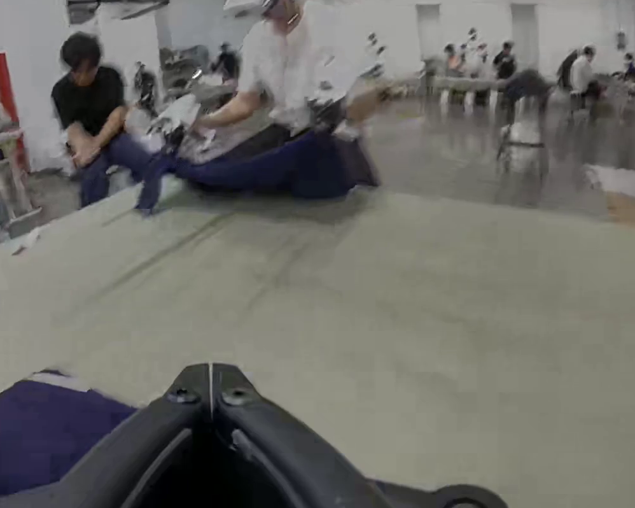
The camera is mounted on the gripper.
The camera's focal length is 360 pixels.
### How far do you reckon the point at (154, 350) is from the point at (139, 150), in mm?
Around 1504 millimeters, point to point.

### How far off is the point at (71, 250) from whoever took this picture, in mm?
That's 778 millimeters.

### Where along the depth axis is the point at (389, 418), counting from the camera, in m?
The camera is 0.405 meters from the point at (389, 418).

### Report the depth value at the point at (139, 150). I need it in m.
That's 1.651 meters.

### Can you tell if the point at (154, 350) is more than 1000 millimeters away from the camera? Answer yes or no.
No.

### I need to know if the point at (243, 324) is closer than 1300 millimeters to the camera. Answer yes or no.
Yes.

